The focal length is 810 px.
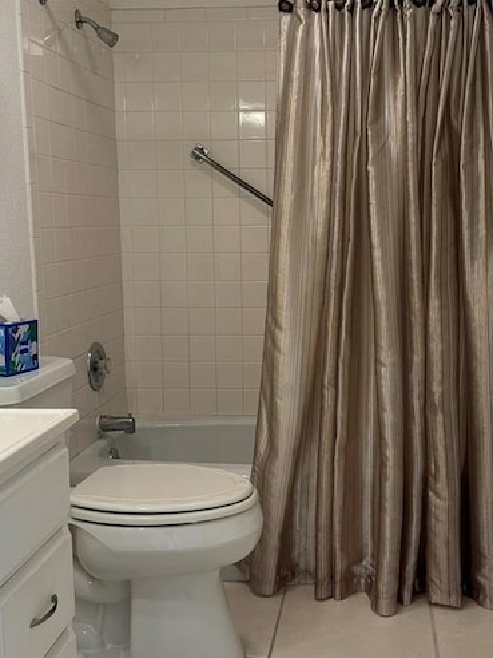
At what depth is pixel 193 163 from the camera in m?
3.05

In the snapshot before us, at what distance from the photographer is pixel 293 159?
2303mm

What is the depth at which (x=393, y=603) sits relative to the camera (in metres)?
2.30

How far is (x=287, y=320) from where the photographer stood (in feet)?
7.64

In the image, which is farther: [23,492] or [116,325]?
[116,325]

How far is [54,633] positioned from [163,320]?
186cm

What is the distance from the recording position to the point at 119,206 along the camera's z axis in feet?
10.2

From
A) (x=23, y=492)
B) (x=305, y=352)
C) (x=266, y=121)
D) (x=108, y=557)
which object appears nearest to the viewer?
(x=23, y=492)

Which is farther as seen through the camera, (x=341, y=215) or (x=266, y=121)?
(x=266, y=121)

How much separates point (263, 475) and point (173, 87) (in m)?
1.50

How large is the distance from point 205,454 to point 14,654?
1872mm

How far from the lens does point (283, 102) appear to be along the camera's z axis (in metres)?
2.30

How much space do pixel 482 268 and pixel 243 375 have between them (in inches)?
47.1

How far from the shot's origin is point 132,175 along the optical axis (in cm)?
309

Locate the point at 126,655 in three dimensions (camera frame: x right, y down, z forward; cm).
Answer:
(-30, 82, 209)

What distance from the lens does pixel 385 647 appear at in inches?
83.8

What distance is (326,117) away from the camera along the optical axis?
2244 millimetres

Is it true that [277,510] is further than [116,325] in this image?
No

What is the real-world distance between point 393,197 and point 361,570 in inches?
43.9

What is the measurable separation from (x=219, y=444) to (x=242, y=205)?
2.97 feet

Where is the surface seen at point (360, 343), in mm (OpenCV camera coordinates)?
(335, 41, 2366)

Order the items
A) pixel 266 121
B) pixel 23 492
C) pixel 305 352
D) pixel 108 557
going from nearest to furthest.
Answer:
pixel 23 492, pixel 108 557, pixel 305 352, pixel 266 121

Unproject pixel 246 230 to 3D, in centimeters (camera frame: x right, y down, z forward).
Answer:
(0, -37, 307)
